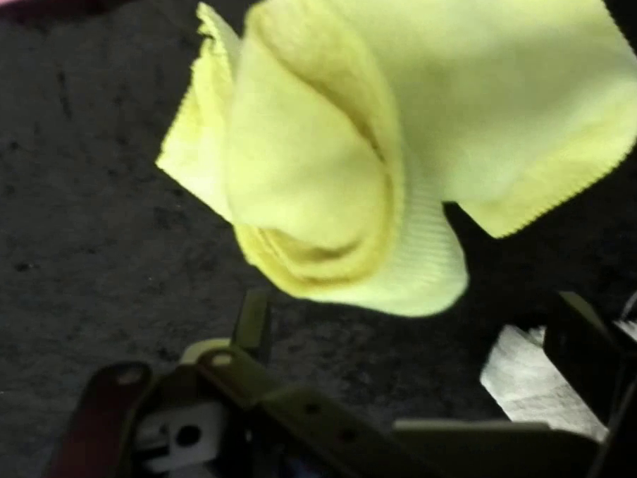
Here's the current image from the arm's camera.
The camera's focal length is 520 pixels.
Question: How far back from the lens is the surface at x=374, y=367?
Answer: 268 mm

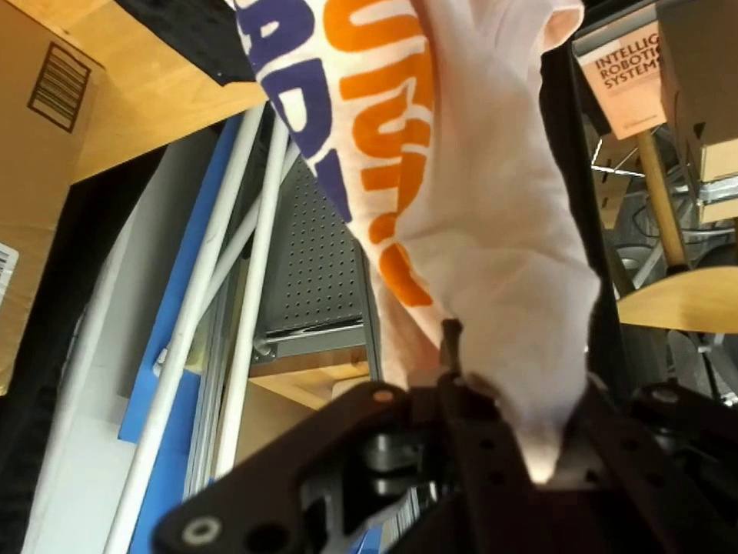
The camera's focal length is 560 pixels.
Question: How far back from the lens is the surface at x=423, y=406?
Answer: 125 mm

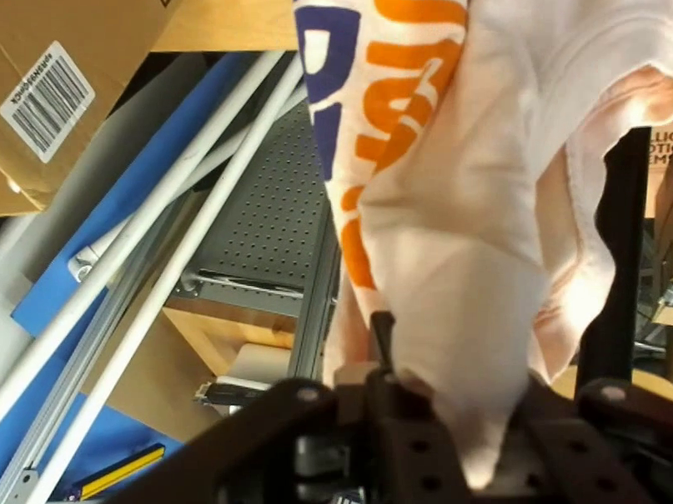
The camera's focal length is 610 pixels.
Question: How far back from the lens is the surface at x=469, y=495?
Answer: 86 mm

